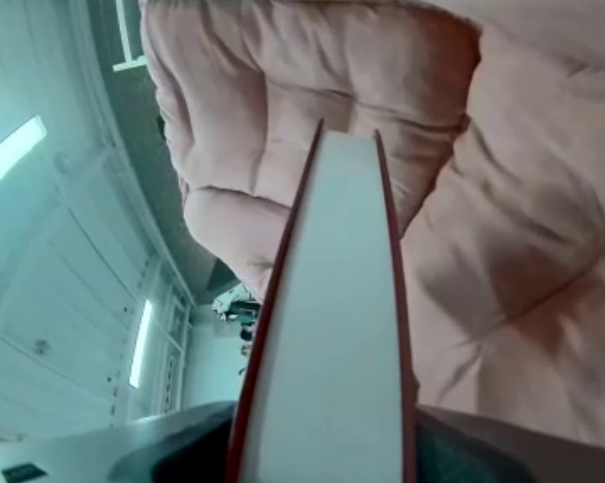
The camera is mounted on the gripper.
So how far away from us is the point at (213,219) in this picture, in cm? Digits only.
53.4
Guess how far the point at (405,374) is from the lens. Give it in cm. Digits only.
6.9
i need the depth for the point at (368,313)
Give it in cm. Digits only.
8.2
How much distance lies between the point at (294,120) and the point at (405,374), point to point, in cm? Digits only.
37.6
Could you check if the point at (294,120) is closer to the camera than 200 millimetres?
No.
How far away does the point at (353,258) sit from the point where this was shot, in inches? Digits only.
3.8
